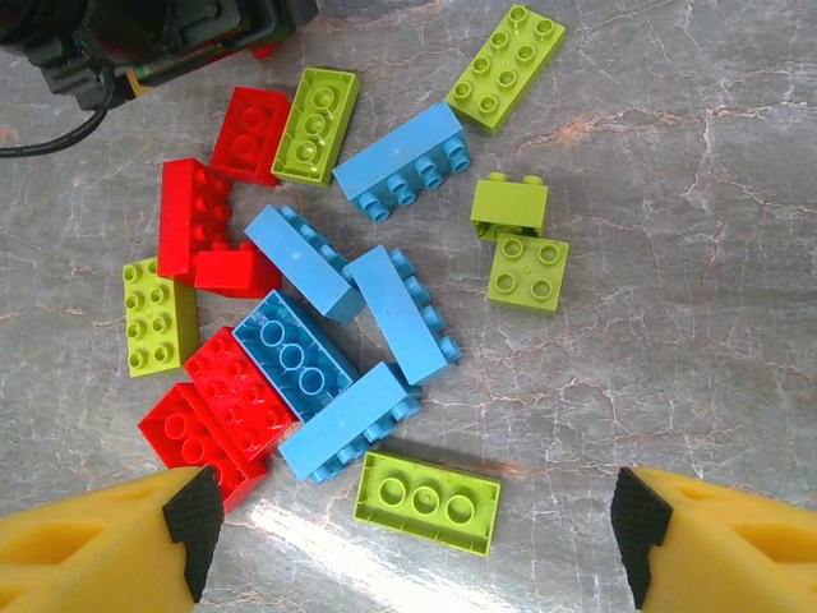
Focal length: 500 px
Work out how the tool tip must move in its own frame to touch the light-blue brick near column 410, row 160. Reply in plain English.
Move the gripper 2 millimeters left, 30 millimeters up and 171 millimeters forward.
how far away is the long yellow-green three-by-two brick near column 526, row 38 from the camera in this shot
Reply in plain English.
Maybe 254 millimeters.
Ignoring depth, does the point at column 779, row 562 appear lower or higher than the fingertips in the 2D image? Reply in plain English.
The point at column 779, row 562 is lower in the 2D image.
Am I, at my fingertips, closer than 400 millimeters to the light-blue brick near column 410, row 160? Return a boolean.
True
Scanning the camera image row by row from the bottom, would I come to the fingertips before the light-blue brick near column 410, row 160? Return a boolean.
True.
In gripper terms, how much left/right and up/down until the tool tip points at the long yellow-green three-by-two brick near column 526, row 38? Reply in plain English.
It needs 57 millimeters right and 83 millimeters up.
